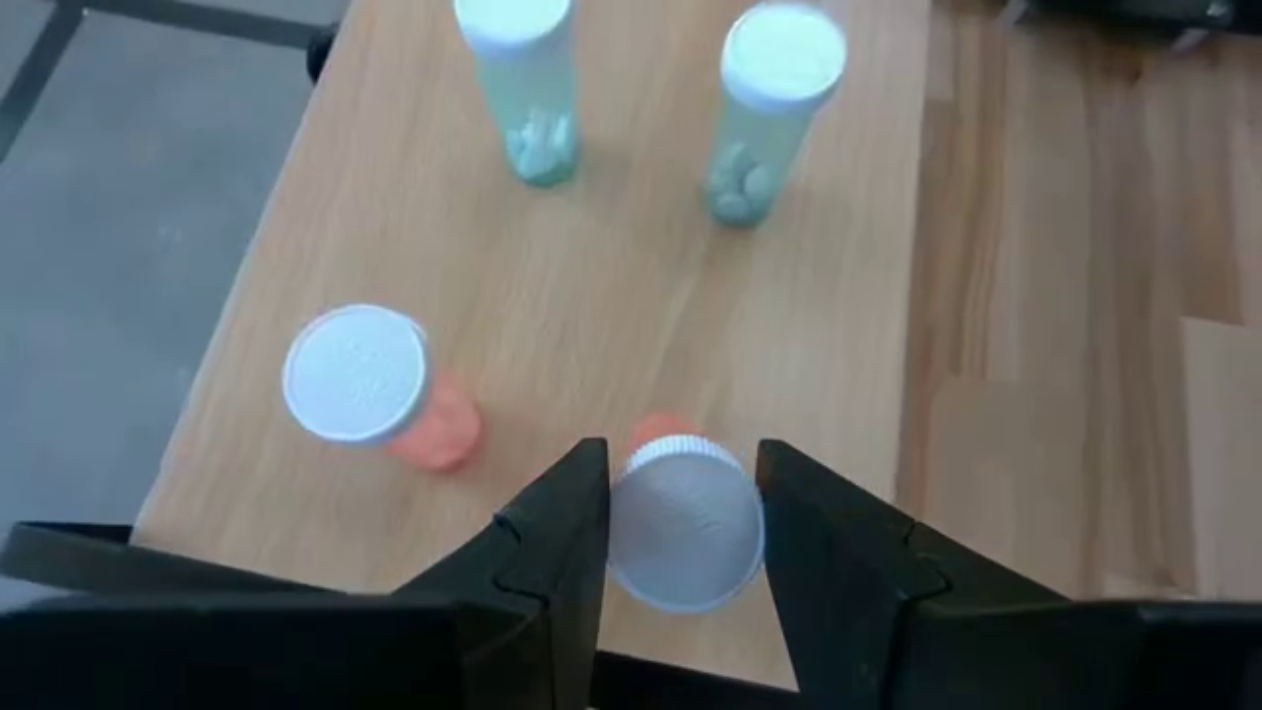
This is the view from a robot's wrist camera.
**From this vantage point, how far off is the white cap (m)? A rough figure will do.**
0.11 metres

**Is the white cap more than 0.04 metres wide, edge to edge?**
No

